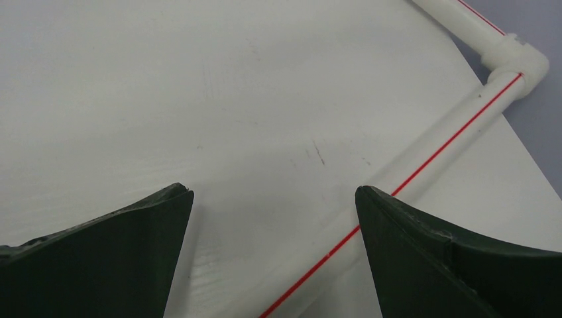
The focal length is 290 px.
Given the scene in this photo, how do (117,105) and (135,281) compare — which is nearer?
(135,281)

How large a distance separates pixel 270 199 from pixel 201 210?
43mm

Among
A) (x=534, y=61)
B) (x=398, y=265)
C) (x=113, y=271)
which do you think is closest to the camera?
(x=113, y=271)

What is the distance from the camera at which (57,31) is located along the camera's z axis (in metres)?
0.215

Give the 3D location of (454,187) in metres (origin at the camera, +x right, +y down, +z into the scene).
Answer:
(0.133, 0.022, 0.215)

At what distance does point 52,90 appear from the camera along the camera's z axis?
191 millimetres

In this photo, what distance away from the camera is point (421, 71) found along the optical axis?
26.5 cm

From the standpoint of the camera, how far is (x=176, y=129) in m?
0.195

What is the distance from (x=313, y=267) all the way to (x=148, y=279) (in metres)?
0.091

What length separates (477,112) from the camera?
22.6cm

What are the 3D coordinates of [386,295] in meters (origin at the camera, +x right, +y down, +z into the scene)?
(0.043, 0.055, 0.113)

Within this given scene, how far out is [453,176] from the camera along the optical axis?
0.718 feet

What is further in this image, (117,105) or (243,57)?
(243,57)

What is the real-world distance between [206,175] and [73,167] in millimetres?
79

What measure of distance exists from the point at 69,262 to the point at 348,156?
7.00 inches

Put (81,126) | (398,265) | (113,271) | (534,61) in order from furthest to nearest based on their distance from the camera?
(534,61), (81,126), (398,265), (113,271)

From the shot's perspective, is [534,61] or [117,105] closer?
[117,105]

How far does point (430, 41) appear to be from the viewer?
28.8 cm

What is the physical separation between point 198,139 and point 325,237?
4.12 inches

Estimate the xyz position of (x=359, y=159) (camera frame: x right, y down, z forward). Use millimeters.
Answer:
(59, 2, 210)

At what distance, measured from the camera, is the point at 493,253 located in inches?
2.38

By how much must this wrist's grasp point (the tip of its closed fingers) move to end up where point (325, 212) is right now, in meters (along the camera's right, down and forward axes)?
(0.032, 0.017, 0.036)

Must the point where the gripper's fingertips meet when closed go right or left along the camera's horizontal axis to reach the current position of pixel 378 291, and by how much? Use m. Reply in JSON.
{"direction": "right", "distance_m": 0.045}

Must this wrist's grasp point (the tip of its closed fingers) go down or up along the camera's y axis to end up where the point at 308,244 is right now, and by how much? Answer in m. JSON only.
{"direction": "down", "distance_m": 0.033}

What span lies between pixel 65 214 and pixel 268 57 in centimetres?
18.0

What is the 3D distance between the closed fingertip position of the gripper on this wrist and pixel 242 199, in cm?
3.8

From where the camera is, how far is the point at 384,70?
0.846ft
